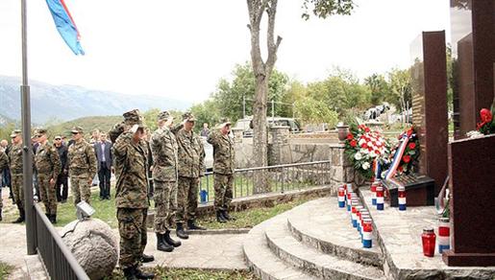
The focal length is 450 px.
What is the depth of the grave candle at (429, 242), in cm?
389.3
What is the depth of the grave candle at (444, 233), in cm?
399.6
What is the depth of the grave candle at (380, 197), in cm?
625.8
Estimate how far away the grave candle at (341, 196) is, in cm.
794.5
